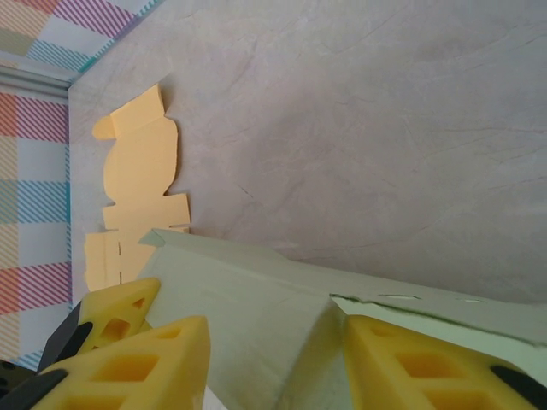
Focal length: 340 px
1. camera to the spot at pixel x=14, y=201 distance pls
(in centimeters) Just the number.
66.2
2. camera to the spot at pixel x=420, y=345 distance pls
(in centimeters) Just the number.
7.1
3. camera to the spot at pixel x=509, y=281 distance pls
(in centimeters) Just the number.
17.9
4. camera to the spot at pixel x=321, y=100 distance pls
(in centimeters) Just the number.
26.2
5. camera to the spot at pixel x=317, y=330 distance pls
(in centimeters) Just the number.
8.9
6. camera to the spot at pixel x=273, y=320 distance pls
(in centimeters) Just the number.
9.8
